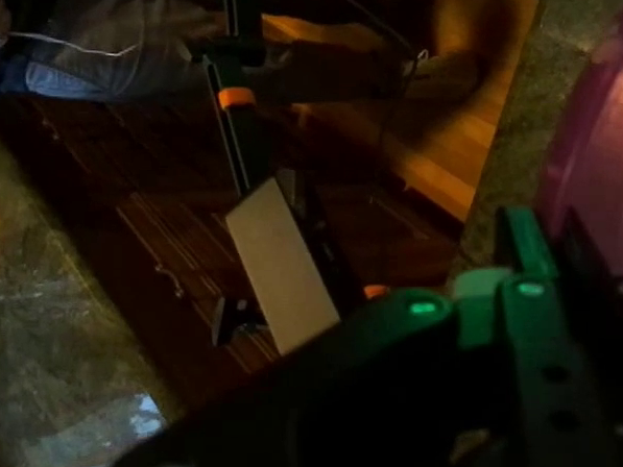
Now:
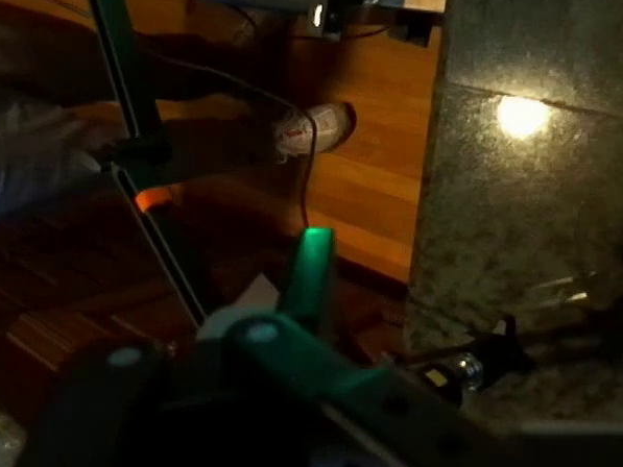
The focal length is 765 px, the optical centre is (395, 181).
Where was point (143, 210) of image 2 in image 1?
[223, 106]
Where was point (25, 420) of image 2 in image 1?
[111, 288]
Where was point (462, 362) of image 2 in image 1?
hidden
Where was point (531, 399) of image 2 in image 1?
hidden
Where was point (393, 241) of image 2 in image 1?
hidden
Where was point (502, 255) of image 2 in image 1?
hidden
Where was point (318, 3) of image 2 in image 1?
out of view
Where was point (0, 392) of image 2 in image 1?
[97, 258]
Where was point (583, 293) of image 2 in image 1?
out of view
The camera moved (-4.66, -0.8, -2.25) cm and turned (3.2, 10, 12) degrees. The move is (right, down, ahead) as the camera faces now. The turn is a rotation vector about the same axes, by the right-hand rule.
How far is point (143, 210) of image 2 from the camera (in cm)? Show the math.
Match in image 1: (223, 106)
Lens distortion: small
Corrected for the turn = (223, 106) rotated by (-3.2, -10, -12) degrees = (69, 200)
Parallax in x = 69 - 143 = -74 px
Pixels from centre = 69 - 395 = -326 px
Depth = (focal length × move right - pixels from centre × move ahead) / parallax = (765 × (-4.66) - (-326) × (-2.25)) / (-74) = (-3564.9 - 733.5) / (-74) = -4298.4 / (-74) = 58.1 cm
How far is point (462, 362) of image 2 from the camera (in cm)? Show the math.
Match in image 1: hidden, so can't triangulate
Estimated depth ≈ 42.6 cm
